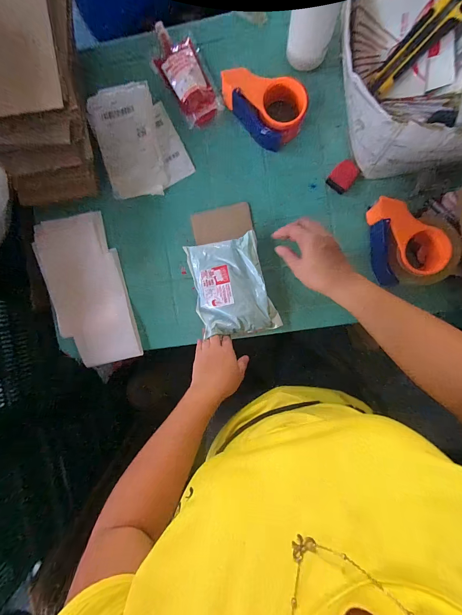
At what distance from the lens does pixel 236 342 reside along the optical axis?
0.675m

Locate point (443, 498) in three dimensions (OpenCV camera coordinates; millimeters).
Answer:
(129, 116, 169)

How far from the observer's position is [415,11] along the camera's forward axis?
1.263ft

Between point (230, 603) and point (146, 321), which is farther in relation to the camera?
point (146, 321)

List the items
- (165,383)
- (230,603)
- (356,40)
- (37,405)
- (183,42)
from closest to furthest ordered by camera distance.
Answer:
1. (230,603)
2. (356,40)
3. (183,42)
4. (37,405)
5. (165,383)

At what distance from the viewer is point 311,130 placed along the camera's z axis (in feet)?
1.716

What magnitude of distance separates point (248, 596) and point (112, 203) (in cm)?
59.9

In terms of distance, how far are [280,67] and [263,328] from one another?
499 mm

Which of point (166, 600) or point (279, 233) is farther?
point (279, 233)

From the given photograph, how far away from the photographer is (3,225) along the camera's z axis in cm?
51.8

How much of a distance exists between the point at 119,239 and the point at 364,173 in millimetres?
488

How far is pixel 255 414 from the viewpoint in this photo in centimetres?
42.9

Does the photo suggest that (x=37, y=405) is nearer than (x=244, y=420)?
No

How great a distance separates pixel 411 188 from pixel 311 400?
16.49 inches

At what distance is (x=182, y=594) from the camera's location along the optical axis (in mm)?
160

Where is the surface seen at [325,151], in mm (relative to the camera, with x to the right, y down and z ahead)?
(175, -289, 517)

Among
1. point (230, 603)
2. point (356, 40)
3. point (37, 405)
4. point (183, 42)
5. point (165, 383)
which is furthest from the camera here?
point (165, 383)

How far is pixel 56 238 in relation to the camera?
566 mm

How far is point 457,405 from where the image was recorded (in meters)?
0.311

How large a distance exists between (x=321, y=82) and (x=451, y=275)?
42.8 cm

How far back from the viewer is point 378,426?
0.234 metres

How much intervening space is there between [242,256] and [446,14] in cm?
41.7

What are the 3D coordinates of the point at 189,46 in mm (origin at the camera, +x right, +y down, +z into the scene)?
(-77, -487, 519)
